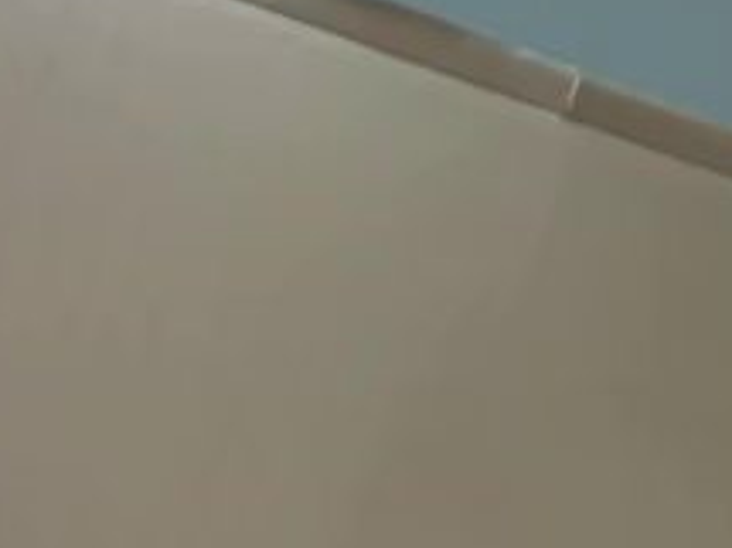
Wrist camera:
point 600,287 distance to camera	72.6 cm
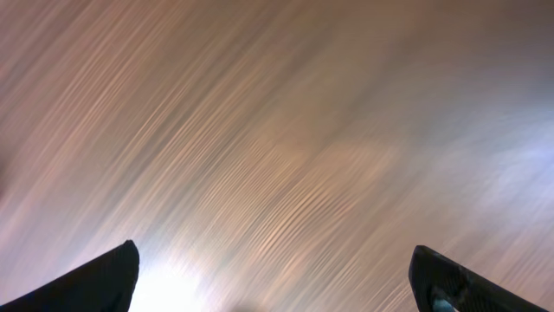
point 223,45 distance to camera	22.8 cm
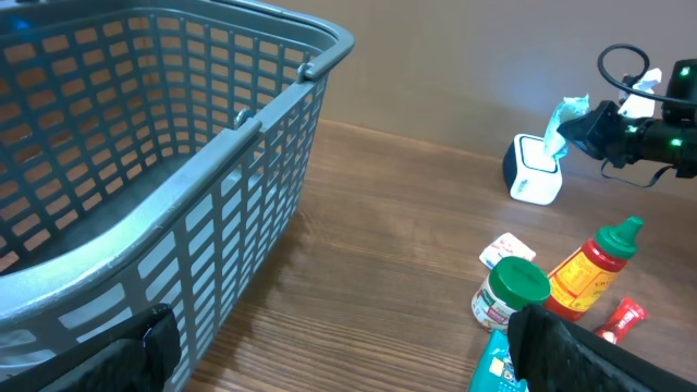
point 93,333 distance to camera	16.4 cm
